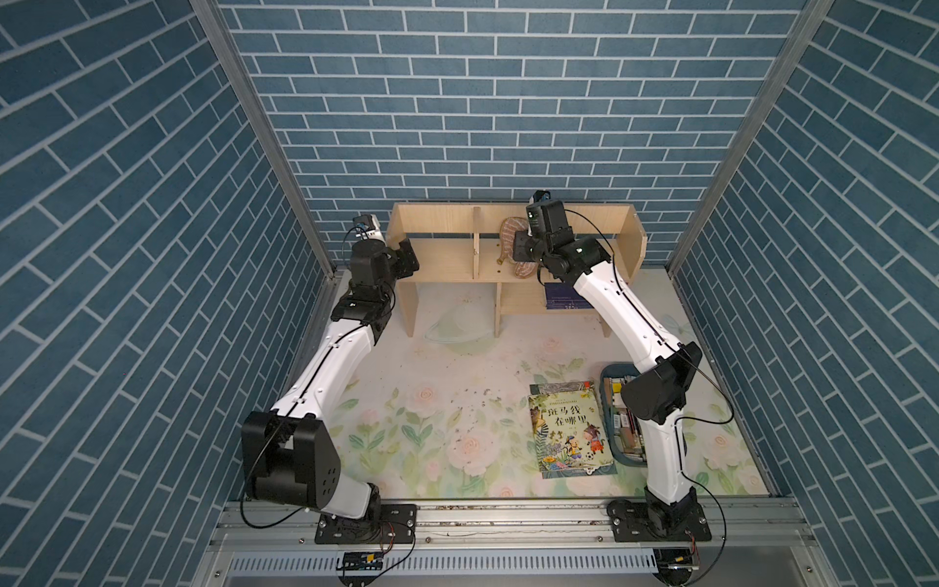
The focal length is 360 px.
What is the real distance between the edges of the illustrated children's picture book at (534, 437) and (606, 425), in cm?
17.8
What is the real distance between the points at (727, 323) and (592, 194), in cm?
52.1
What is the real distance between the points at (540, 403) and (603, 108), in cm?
74.0
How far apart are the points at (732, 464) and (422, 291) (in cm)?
93.6
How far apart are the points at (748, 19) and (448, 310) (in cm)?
96.9
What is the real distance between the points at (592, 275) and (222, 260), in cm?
75.3
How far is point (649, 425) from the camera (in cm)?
58.6
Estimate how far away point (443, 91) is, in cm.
83.9
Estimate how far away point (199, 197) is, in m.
0.707
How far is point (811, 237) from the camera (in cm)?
73.8
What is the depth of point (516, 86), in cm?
82.9
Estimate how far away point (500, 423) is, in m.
0.893
